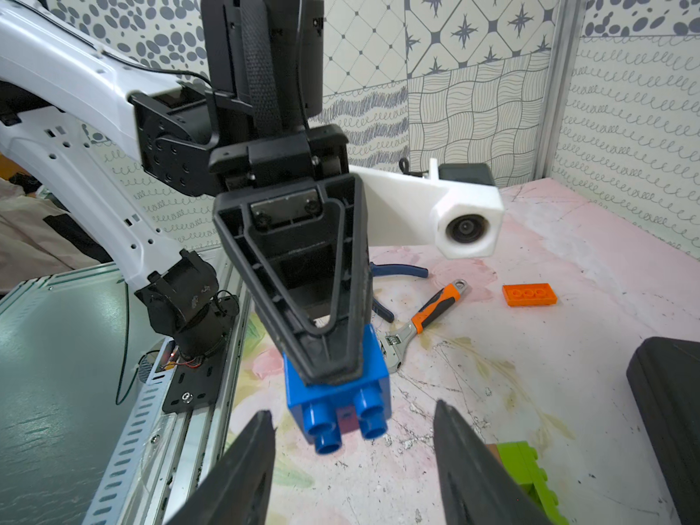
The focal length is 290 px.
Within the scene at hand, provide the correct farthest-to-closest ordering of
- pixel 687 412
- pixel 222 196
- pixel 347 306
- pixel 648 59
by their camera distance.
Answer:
1. pixel 648 59
2. pixel 687 412
3. pixel 222 196
4. pixel 347 306

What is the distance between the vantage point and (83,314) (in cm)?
57.6

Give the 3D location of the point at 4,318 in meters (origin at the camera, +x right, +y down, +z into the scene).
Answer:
(-0.709, 0.108, 0.608)

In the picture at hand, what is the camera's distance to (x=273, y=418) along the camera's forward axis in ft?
1.201

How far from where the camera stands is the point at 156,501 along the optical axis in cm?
31.6

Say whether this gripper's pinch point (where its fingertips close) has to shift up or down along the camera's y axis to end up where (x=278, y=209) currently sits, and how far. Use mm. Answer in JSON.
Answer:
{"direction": "up", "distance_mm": 70}

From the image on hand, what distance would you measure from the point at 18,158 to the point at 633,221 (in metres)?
0.886

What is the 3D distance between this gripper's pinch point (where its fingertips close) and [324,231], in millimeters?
71

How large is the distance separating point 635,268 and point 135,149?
64.1 centimetres

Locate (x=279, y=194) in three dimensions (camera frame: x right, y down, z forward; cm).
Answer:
(-3.0, -2.7, 12.4)

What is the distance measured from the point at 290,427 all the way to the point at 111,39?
62.1 centimetres

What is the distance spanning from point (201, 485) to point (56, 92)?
0.297m

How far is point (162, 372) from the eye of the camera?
438mm

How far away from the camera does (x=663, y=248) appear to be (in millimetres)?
465

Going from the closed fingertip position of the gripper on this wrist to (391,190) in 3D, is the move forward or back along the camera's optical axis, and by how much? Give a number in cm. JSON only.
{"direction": "forward", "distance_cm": 6.0}

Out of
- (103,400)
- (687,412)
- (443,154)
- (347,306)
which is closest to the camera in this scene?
(347,306)

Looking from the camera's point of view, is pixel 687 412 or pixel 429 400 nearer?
pixel 687 412

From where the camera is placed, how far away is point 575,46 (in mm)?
574

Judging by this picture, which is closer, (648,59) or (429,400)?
(429,400)

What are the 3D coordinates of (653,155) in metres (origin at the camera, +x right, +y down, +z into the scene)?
(0.507, -0.166, 0.484)

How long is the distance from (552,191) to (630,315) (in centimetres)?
34.2

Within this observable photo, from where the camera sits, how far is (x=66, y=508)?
0.322 metres

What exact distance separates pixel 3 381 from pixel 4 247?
951 mm

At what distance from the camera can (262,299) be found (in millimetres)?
103

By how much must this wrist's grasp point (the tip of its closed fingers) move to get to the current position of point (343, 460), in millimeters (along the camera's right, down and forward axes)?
(-8, 148, 221)

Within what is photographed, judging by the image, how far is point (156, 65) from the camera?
500 millimetres
